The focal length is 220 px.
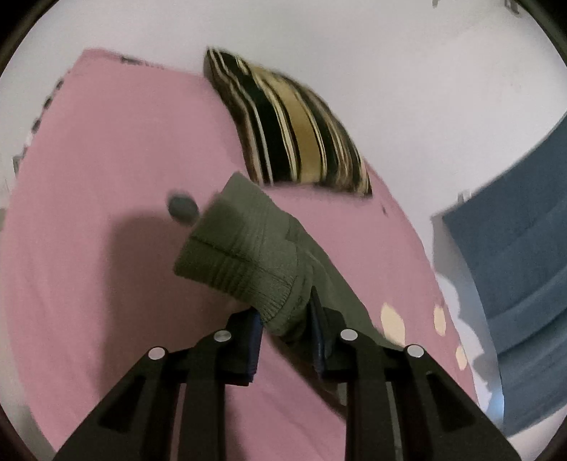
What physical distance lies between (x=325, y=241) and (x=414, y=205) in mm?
703

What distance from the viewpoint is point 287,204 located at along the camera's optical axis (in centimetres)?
29.4

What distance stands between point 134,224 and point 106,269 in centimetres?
4.3

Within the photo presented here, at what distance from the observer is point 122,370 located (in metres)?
0.083

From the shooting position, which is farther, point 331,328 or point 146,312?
point 146,312

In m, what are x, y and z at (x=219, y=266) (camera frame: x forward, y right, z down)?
(0.095, -0.029, 0.016)

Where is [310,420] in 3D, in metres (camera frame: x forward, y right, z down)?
(0.135, 0.023, 0.160)

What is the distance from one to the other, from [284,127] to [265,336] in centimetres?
27.4

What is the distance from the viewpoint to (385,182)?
866 mm

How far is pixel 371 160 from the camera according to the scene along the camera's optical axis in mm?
893

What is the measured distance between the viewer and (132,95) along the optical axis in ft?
0.688

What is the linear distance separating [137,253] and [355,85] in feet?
2.888

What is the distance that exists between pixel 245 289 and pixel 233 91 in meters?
0.365

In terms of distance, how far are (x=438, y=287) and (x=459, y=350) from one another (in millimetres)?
252

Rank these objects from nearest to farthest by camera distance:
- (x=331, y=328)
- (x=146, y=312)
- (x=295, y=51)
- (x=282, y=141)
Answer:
1. (x=331, y=328)
2. (x=146, y=312)
3. (x=282, y=141)
4. (x=295, y=51)

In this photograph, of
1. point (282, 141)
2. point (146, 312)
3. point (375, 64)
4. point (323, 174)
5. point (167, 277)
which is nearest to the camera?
point (146, 312)

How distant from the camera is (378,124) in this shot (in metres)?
0.843

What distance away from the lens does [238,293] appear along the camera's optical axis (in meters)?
0.096

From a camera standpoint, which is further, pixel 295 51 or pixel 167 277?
pixel 295 51

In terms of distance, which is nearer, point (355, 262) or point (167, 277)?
point (167, 277)

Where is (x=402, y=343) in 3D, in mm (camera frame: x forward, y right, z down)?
(298, 201, 190)

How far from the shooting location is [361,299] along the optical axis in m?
0.284

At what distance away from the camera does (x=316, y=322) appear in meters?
0.085
